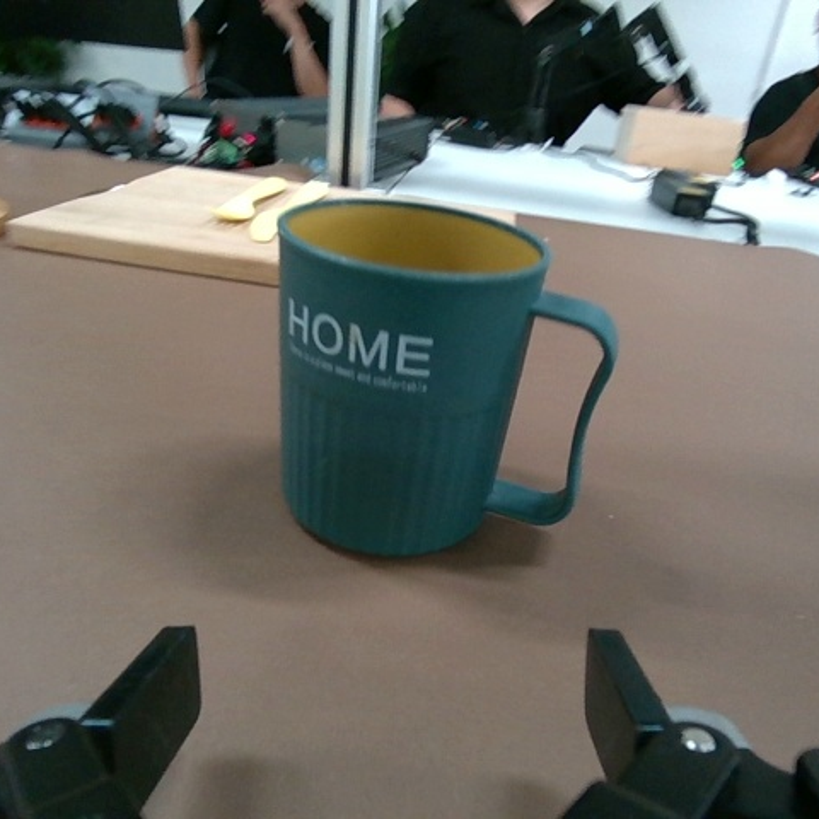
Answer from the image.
remaining TCP advance to the dark teal cup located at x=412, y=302? -> About 0.8 cm.
How far is the dark teal cup displaced vertically from the end effector's aim, in the end effector frame? -> 9.0 cm up.
What's the sideways correction so the jaws line up with the dark teal cup? -> 0.5 cm right.
